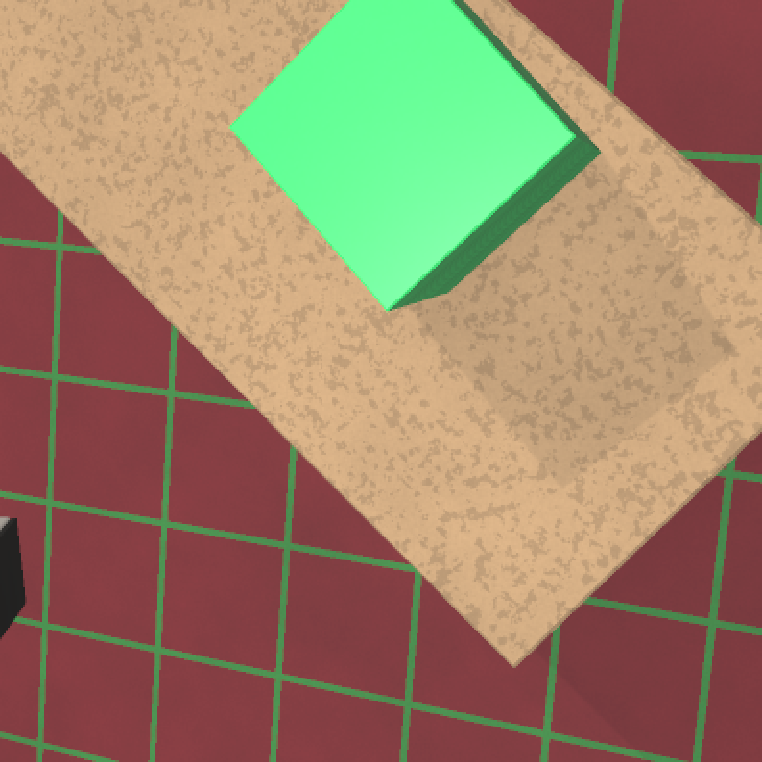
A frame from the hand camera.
Query: Gripper aimed at the box at x=465, y=386, within 0.0074 m?
Result: no
Query: Gripper aimed at the cube at x=411, y=135, within 0.016 m?
Result: no
Query: Gripper aimed at pixel x=682, y=162, within 0.024 m?
Result: no
Query: Tell me which way, left or right, the TCP should go for pixel x=695, y=98.
Result: right
Query: what's the side-to-side gap from the fingers to pixel x=749, y=371
[m] No need to be exact. Just the number. Positive means right.
Result: 0.06
Query: up or down in the cam view to aim at pixel x=695, y=98
Result: up
